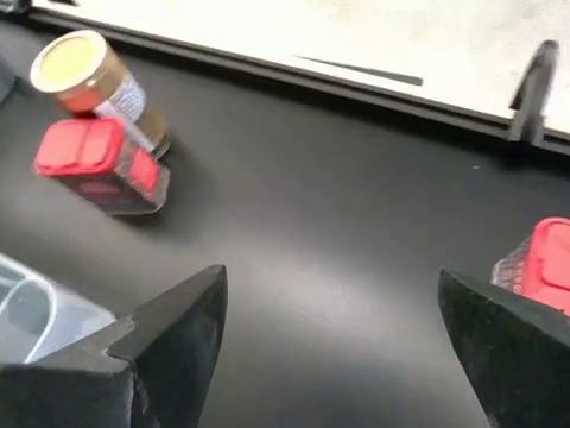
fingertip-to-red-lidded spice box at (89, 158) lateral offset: 6.5 inches to the left
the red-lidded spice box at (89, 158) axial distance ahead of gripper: 7.4 inches
